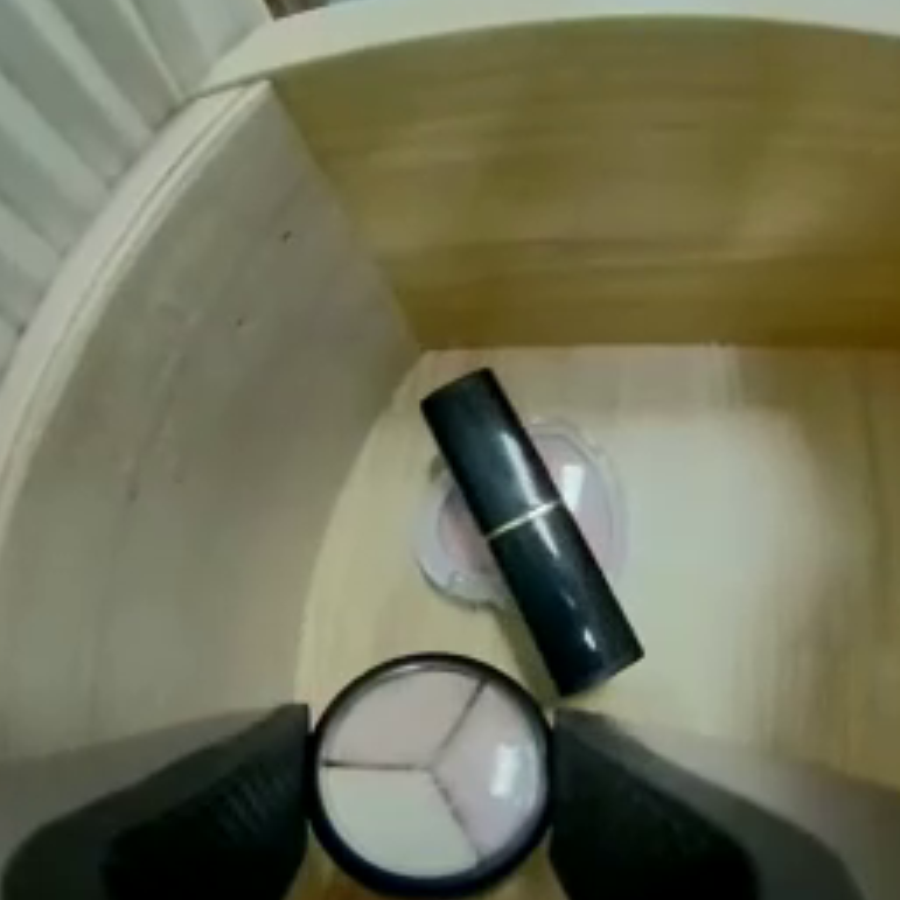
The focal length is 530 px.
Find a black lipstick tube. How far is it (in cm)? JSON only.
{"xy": [527, 534], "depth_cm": 12.0}
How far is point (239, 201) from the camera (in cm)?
8.0
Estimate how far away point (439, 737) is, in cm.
9.5
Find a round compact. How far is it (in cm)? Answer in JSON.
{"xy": [432, 779], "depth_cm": 9.1}
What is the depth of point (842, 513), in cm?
11.8
